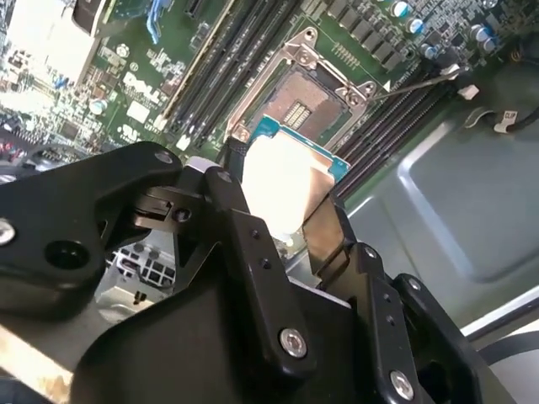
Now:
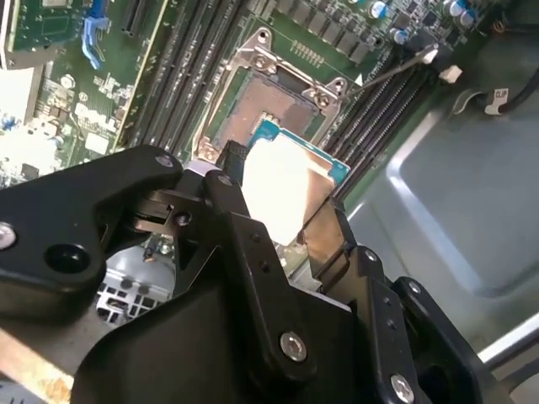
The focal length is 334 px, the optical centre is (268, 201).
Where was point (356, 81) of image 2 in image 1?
[384, 86]
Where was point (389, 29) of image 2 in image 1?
[421, 43]
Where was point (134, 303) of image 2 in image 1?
[145, 266]
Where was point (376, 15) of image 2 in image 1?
[413, 30]
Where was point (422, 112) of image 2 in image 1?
[437, 121]
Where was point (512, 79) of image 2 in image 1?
[521, 103]
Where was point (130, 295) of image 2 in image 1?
[142, 258]
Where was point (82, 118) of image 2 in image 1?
[129, 86]
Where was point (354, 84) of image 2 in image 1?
[382, 89]
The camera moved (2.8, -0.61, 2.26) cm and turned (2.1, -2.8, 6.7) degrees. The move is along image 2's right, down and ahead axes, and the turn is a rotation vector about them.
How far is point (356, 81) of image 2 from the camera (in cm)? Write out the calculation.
Same point in image 1: (384, 86)
Lens distortion: small
Corrected for the turn = (384, 86) rotated by (-2.1, 2.8, -6.7) degrees = (387, 84)
Disparity in x = 387 - 356 = 31 px
Pixels from centre = 387 - 268 = 119 px
Depth = (focal length * move right - pixels from centre * move ahead) / disparity = (334 * 2.8 - 119 * 2.26) / 31 = (935.2 - 268.94) / 31 = 666.26 / 31 = 21.5 cm
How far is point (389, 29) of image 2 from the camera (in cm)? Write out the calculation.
Same point in image 1: (421, 43)
Lens distortion: small
Corrected for the turn = (421, 43) rotated by (-2.1, 2.8, -6.7) degrees = (419, 37)
Disparity in x = 419 - 389 = 30 px
Pixels from centre = 419 - 268 = 151 px
Depth = (focal length * move right - pixels from centre * move ahead) / disparity = (334 * 2.8 - 151 * 2.26) / 30 = (935.2 - 341.26) / 30 = 593.94 / 30 = 19.8 cm
